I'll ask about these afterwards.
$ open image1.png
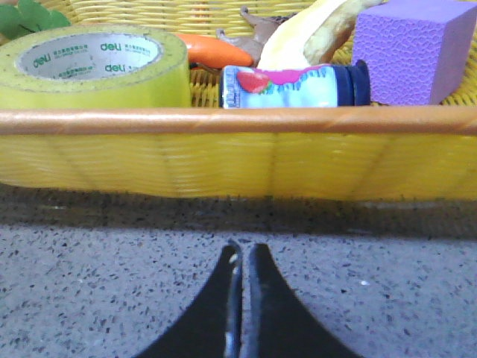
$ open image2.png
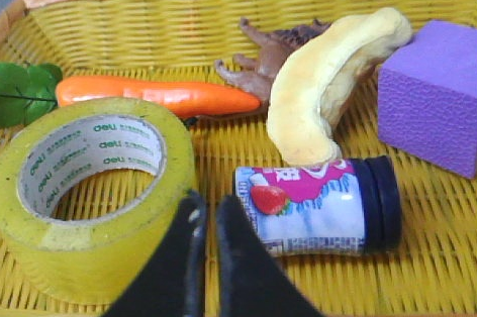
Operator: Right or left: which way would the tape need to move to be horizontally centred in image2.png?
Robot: right
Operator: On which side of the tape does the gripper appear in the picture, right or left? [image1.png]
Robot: right
